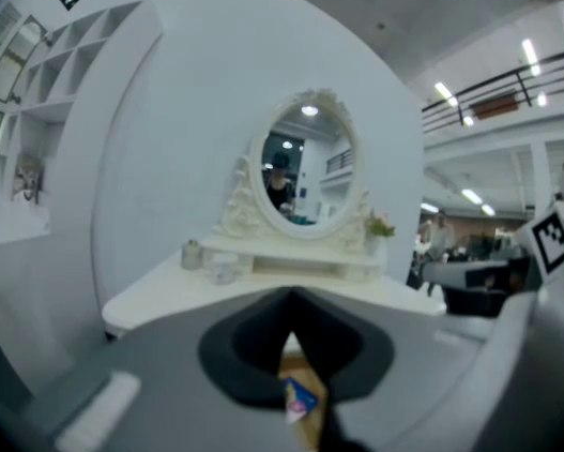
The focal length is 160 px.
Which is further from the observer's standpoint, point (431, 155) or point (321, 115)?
point (431, 155)

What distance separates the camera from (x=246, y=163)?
58.0 cm

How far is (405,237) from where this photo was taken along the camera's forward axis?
87.7 centimetres

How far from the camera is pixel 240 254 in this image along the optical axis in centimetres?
51.2

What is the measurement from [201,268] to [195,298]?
0.524 feet

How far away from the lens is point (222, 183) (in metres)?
0.61

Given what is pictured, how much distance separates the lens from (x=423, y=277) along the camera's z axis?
0.15 metres

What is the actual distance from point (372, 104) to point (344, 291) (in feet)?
3.27

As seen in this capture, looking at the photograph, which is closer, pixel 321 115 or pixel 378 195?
pixel 321 115

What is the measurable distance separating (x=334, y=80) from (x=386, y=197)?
709mm

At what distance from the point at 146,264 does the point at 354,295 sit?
0.84 meters

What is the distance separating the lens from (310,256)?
1.959ft

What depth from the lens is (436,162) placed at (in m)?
1.98

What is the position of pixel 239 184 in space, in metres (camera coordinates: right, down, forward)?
(-0.164, -0.155, 0.590)

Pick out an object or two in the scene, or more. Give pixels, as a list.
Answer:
- packet (301, 398)

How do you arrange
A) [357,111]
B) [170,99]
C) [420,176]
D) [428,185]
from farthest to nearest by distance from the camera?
[428,185] → [420,176] → [357,111] → [170,99]

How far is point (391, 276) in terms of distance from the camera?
0.88 m

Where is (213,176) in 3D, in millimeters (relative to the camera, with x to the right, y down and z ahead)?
(-275, -194, 598)
